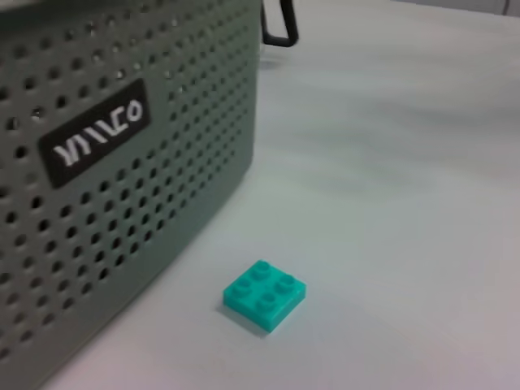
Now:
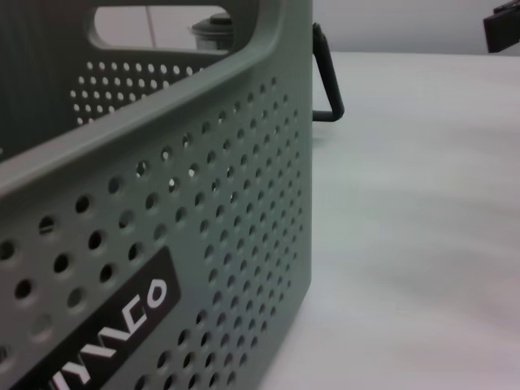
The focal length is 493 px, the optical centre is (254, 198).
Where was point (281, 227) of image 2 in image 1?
[229, 102]
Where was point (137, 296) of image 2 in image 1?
[121, 107]
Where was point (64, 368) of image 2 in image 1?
[74, 137]
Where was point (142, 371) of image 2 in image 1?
[122, 165]
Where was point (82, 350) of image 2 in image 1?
[86, 130]
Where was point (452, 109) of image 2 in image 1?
[392, 47]
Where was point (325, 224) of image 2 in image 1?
[270, 128]
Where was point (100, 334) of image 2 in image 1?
[96, 124]
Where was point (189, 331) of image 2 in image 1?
[155, 152]
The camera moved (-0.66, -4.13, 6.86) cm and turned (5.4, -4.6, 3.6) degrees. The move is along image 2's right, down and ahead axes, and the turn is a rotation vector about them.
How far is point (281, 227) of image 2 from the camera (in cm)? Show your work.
Same point in image 1: (229, 102)
Lens distortion: small
With the camera's turn undone = (229, 102) rotated by (-5.4, 4.6, -3.6) degrees = (264, 150)
Disparity in y = 150 - 227 = -77 px
Pixels from centre = 150 - 198 = -48 px
Depth = (focal length × move down - pixels from centre × move ahead) / disparity = (493 × (-4.13) - (-48) × 6.86) / (-77) = (-2036.09 - (-329.28)) / (-77) = -1706.81 / (-77) = 22.2 cm
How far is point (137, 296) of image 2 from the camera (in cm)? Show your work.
Same point in image 1: (121, 107)
Lens distortion: small
With the camera's turn undone = (121, 107) rotated by (-5.4, 4.6, -3.6) degrees = (160, 163)
Disparity in y = 163 - 296 = -133 px
Pixels from centre = 163 - 198 = -35 px
Depth = (focal length × move down - pixels from centre × move ahead) / disparity = (493 × (-4.13) - (-35) × 6.86) / (-133) = (-2036.09 - (-240.1)) / (-133) = -1795.99 / (-133) = 13.5 cm
